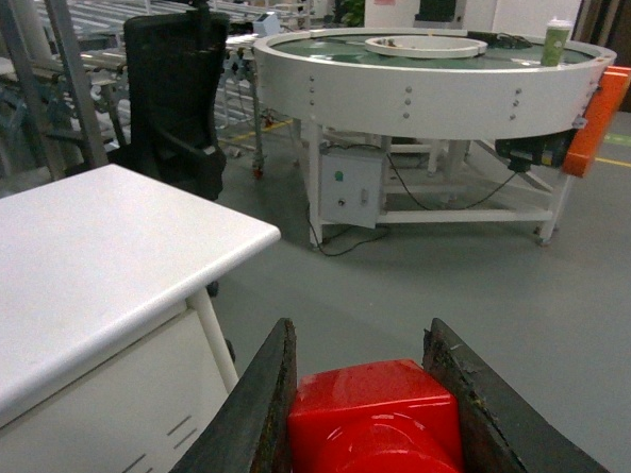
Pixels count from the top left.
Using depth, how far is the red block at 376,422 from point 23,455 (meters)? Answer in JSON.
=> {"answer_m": 0.662}
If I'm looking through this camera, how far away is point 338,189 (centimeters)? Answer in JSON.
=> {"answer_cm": 185.2}
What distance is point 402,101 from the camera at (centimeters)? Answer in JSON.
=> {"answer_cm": 152.8}
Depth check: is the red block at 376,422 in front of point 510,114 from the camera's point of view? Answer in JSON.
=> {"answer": true}
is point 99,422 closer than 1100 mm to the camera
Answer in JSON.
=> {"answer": true}
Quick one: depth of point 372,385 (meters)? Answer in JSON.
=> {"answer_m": 0.082}
